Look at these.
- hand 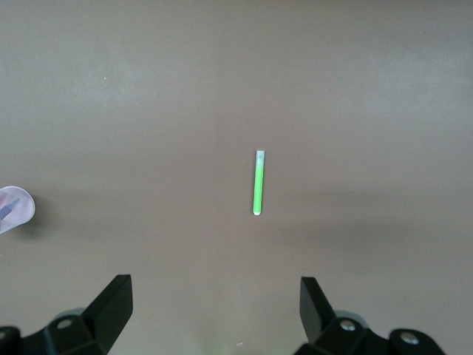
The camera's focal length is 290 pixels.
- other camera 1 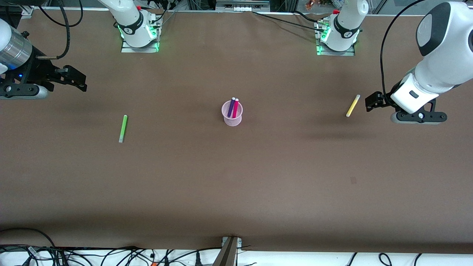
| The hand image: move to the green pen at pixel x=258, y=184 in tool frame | right 5.5 cm, up 0.0 cm and forward 42.2 cm |
